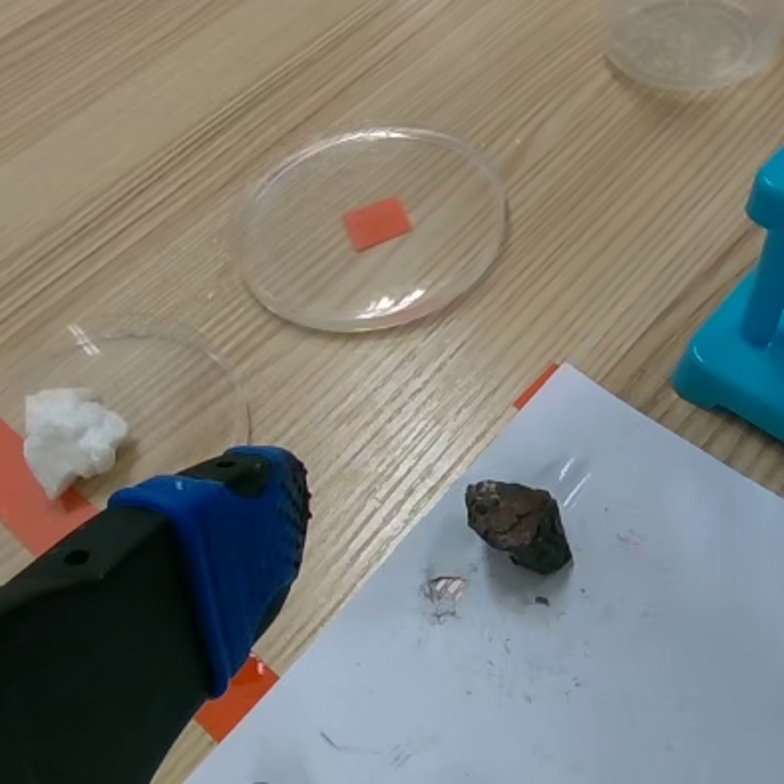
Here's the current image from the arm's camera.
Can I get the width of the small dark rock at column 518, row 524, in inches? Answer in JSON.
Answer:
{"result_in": 1.0}
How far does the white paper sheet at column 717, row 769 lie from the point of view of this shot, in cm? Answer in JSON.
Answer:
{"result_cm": 17.2}
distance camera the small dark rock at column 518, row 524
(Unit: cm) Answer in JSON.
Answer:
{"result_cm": 18.4}
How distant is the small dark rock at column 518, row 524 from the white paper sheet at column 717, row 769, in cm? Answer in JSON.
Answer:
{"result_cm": 7.0}
